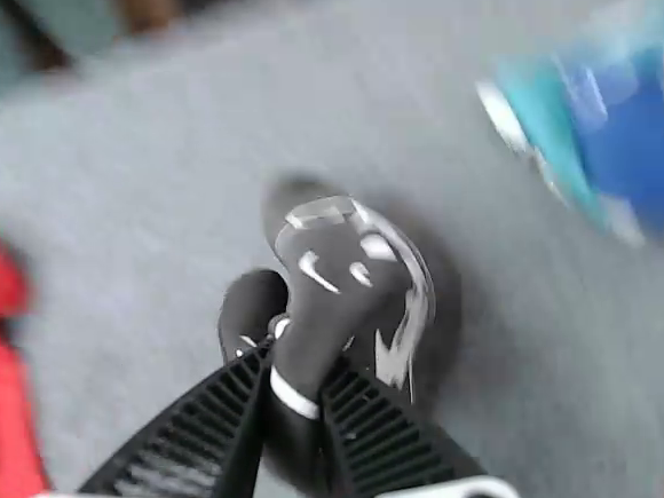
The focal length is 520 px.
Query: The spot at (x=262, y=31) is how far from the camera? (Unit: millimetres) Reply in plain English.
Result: In this image, the depth of the spot at (x=262, y=31) is roughly 480 mm.
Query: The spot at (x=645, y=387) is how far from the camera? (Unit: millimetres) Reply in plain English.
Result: In this image, the depth of the spot at (x=645, y=387) is roughly 320 mm.
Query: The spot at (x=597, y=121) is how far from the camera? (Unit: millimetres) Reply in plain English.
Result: In this image, the depth of the spot at (x=597, y=121) is roughly 352 mm.
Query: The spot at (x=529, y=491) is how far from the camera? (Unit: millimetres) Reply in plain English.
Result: In this image, the depth of the spot at (x=529, y=491) is roughly 303 mm.
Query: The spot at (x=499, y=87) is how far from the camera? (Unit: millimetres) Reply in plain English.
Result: In this image, the depth of the spot at (x=499, y=87) is roughly 427 mm.
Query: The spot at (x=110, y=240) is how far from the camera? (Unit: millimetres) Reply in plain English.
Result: In this image, the depth of the spot at (x=110, y=240) is roughly 399 mm.
